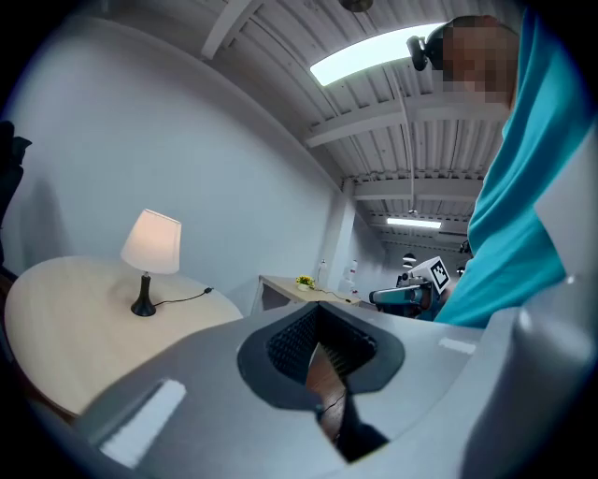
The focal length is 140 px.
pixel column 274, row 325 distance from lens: 2.8 inches.
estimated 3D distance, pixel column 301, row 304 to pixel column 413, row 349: 2.9 inches.
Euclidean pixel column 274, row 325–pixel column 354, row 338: 1.8 inches.
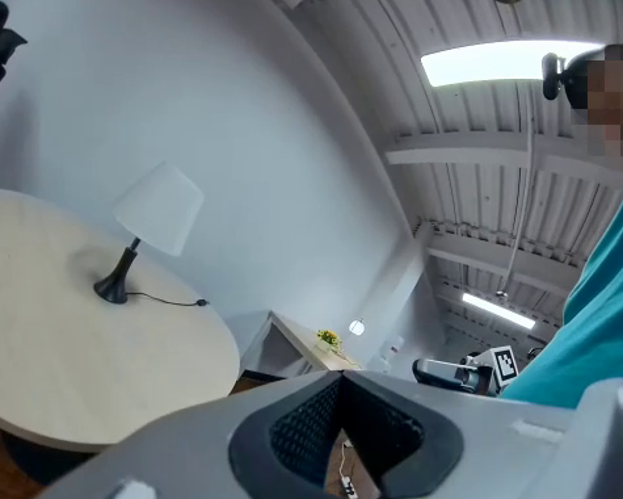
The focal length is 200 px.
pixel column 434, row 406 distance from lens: 2.1 inches.
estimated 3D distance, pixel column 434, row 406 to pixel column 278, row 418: 2.3 inches.
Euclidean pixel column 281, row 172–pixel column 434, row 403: 72.7 inches.
